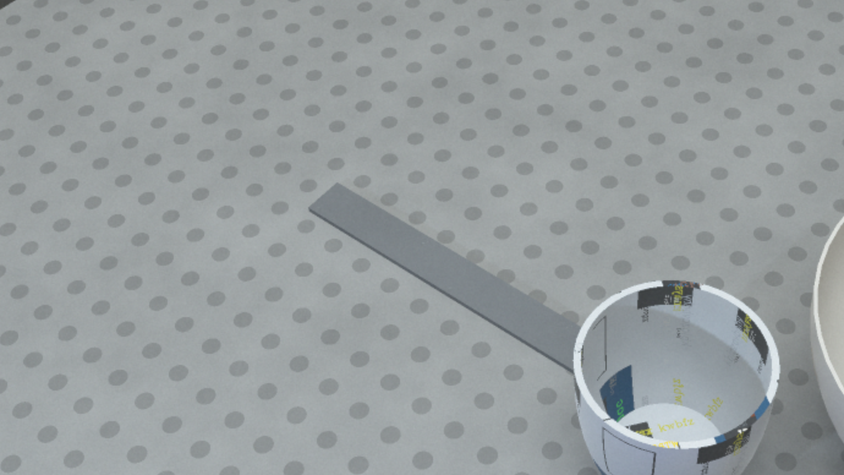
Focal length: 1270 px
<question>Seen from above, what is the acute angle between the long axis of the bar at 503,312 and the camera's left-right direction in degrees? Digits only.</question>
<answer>41</answer>
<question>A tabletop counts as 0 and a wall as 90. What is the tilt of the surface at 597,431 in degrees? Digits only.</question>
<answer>88</answer>
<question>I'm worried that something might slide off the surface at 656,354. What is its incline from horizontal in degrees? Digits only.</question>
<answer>79</answer>
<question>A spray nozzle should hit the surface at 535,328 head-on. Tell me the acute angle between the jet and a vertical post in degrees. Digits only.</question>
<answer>0</answer>
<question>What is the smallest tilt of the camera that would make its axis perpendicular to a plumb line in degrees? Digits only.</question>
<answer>49</answer>
